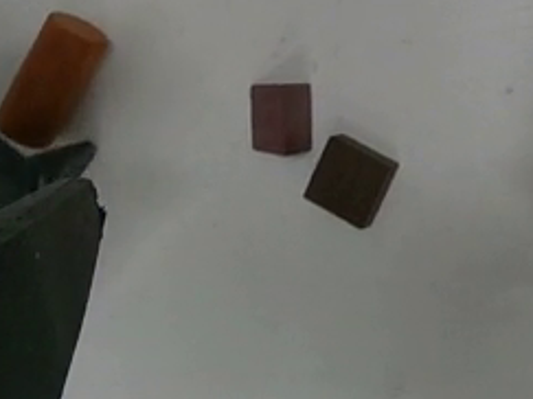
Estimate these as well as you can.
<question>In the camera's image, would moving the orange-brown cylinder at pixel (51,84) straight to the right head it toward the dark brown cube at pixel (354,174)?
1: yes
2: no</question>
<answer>1</answer>
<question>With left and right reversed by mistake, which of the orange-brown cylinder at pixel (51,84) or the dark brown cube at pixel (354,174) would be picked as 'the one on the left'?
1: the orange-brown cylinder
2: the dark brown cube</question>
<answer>2</answer>
